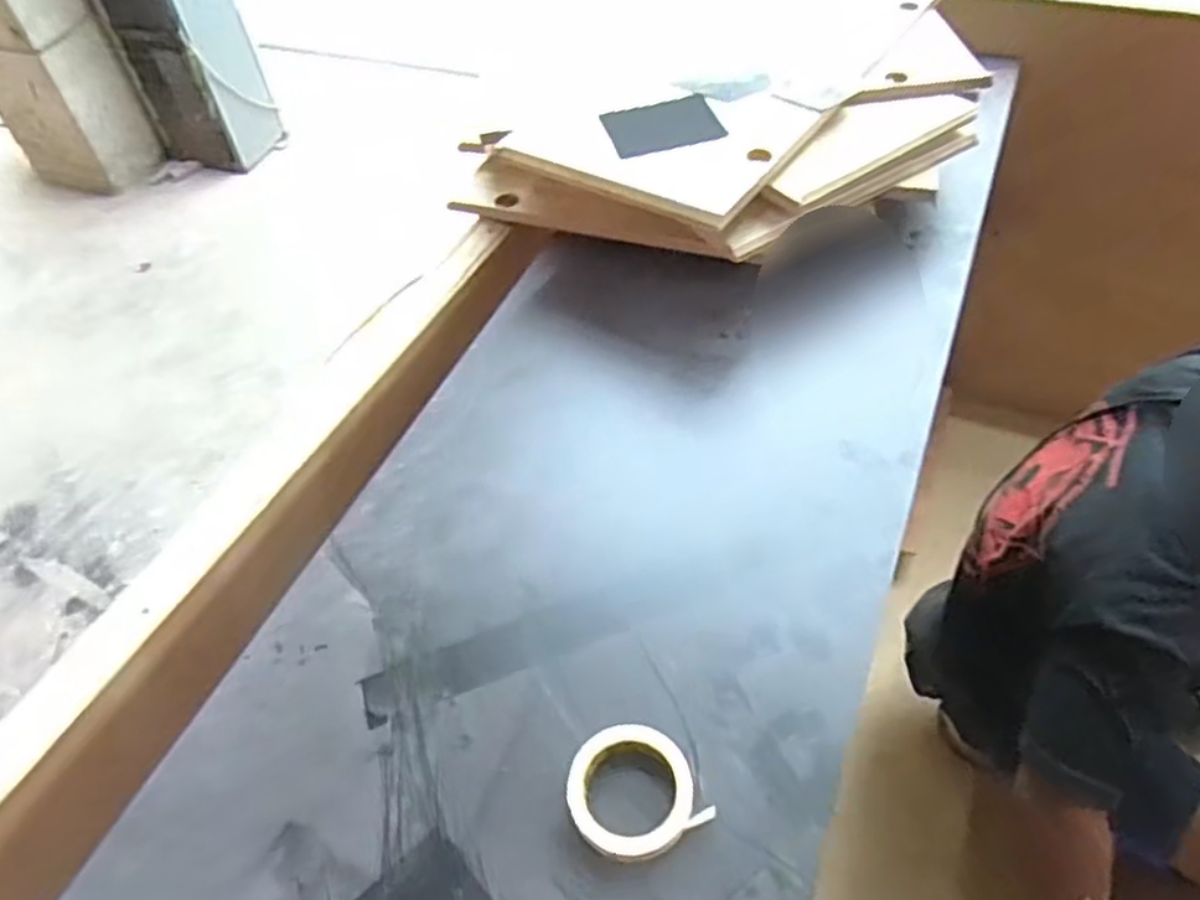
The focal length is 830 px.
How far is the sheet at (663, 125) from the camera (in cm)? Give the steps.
Edges: (609, 138), (716, 114)
Actual span ≈ 13.7 cm
Span in the image = √((716 − 609)² + (138 − 114)²) = 110 px
Distance = focal length × actual span ÷ span in the image = 830 × 13.7 ÷ 110 = 103.4 cm
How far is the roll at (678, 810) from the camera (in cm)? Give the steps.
Edges: (593, 734), (663, 854)
Actual span ≈ 11.4 cm
Span in the image = √((663 − 593)² + (854 − 734)²) = 139 px
Distance = focal length × actual span ÷ span in the image = 830 × 11.4 ÷ 139 = 68.1 cm
